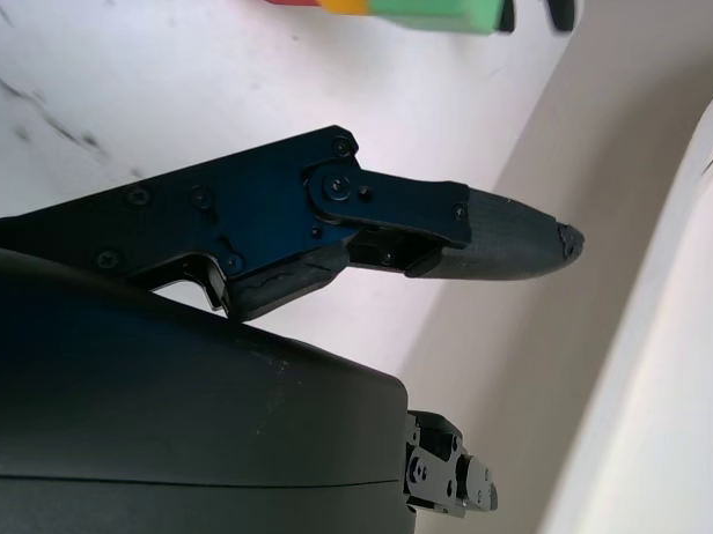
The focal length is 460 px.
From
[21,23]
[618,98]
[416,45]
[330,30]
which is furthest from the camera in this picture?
[618,98]

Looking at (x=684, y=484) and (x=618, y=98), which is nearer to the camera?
(x=684, y=484)

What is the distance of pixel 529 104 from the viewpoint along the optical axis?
2.645 ft

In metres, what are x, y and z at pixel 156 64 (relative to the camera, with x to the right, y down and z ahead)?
(-0.104, -0.106, 0.239)

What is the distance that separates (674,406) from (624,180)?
0.49 meters

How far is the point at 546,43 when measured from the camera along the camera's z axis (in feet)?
2.53

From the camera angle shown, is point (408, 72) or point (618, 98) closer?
point (408, 72)

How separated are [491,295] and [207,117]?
75.6 cm

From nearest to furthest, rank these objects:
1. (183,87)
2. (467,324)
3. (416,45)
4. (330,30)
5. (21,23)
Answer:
(21,23)
(183,87)
(330,30)
(416,45)
(467,324)

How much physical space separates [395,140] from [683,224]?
59.2 centimetres

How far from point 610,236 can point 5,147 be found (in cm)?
103.9

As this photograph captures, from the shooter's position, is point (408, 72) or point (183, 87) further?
point (408, 72)

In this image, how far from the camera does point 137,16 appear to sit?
22.4 cm

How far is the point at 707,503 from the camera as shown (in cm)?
70.6

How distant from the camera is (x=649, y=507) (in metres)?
0.72

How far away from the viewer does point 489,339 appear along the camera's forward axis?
941 mm

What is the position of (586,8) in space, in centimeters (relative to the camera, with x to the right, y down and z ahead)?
(46.1, -51.9, 89.5)

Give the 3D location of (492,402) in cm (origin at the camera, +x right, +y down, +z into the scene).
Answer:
(26.4, 26.4, 87.2)

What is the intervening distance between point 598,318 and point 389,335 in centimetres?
53.1

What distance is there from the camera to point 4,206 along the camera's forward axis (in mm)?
205

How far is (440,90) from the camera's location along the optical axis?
20.10 inches

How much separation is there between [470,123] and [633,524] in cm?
68.4

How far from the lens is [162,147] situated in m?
0.26
